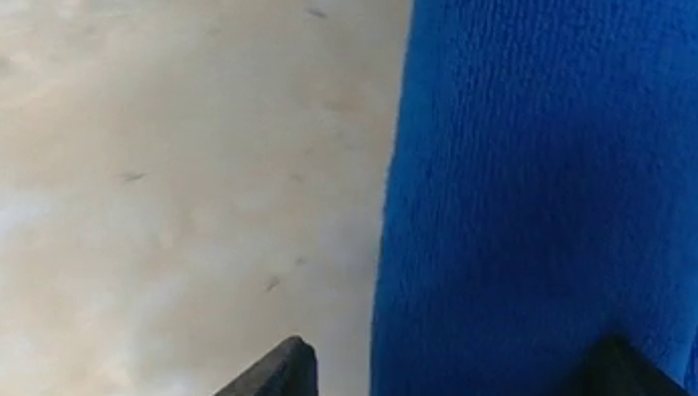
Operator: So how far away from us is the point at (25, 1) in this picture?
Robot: 14.7 centimetres
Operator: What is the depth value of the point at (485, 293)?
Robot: 12.8 centimetres
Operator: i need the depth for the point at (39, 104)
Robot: 15.1 centimetres
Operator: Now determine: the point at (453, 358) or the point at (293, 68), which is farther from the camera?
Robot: the point at (293, 68)
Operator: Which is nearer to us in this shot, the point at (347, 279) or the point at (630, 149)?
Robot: the point at (630, 149)
